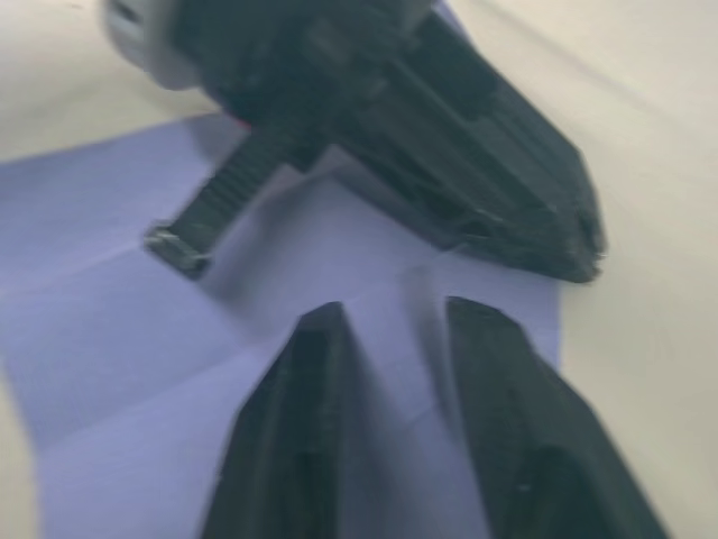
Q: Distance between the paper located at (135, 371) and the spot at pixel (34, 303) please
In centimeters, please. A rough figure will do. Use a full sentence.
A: The direct distance between the paper located at (135, 371) and the spot at pixel (34, 303) works out to 3 centimeters.
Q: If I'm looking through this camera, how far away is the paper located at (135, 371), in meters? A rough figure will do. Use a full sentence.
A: The camera is separated from the paper located at (135, 371) by 0.09 meters.
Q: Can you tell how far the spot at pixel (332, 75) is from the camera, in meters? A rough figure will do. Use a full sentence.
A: The estimated depth of the spot at pixel (332, 75) from the camera is 0.08 meters.
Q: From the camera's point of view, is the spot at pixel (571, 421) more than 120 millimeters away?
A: Nope
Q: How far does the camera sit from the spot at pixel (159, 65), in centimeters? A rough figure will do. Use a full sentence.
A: From the lens, the spot at pixel (159, 65) is about 9 centimeters away.
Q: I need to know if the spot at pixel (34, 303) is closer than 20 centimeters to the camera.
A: Yep
